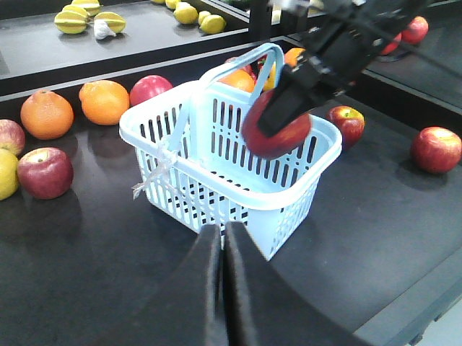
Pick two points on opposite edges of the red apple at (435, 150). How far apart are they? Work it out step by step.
True size ≈ 8.0 cm
Endpoints: (426, 170), (447, 129)
Apparent size = √((447 − 426)² + (170 − 129)²) = 46 px
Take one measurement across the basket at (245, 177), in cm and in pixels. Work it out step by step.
True size ≈ 28.9 cm
Endpoints: (180, 84), (288, 237)
Apparent size = √((288 − 180)² + (237 − 84)²) = 187 px
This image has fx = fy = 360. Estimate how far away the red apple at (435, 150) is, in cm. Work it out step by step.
Distance from the camera = focal length × true size / apparent size = 360 × 8.0 / 46 = 62.6 cm
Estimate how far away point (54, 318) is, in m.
0.42
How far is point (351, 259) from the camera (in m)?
0.50
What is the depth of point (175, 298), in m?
0.07
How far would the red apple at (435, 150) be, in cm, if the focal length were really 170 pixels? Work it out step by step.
Distance from the camera = focal length × true size / apparent size = 170 × 8.0 / 46 = 29.6 cm
